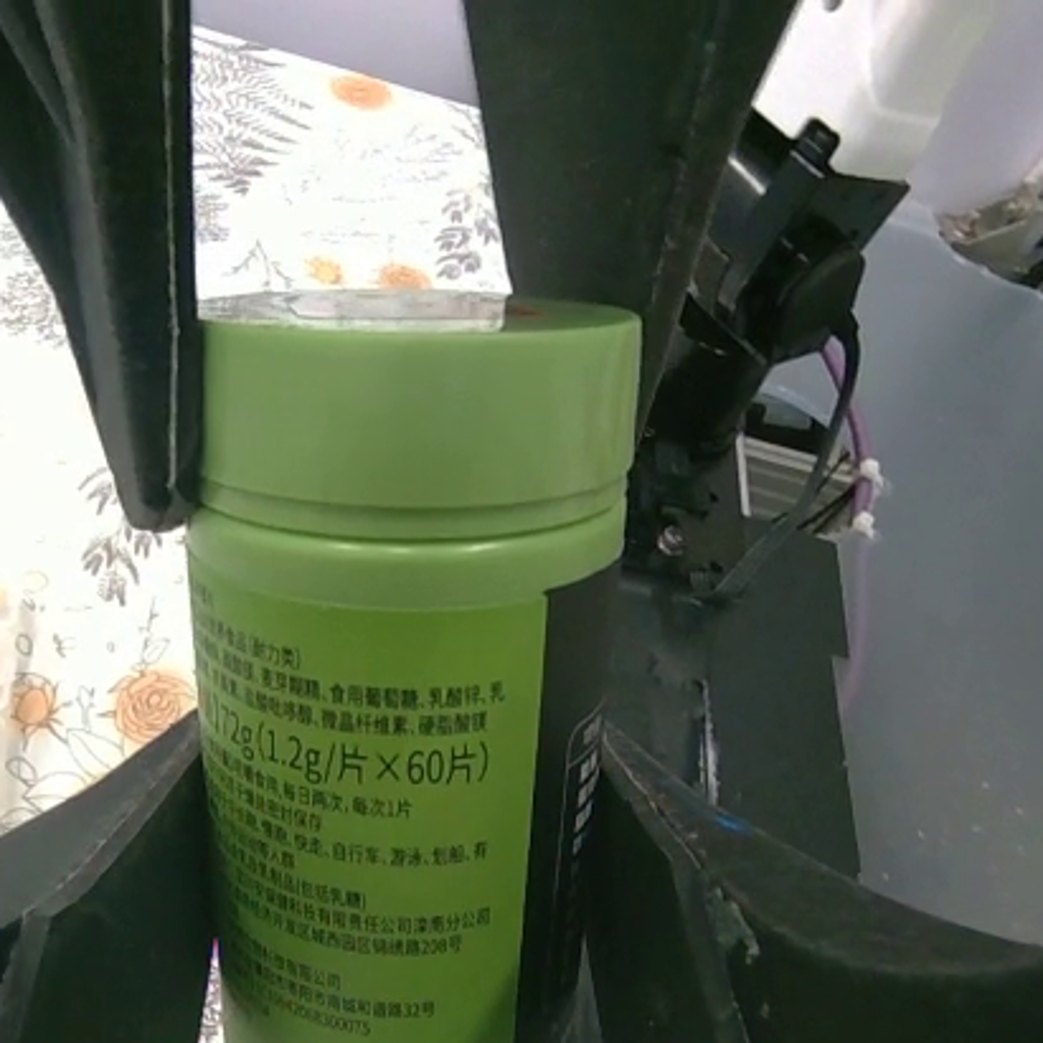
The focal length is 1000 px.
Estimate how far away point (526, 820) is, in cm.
10.5
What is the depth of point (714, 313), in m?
0.37
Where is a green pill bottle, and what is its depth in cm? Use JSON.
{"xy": [407, 531], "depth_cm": 8.9}
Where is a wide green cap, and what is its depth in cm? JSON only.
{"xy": [366, 412], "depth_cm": 8.6}
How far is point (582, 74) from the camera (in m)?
0.11
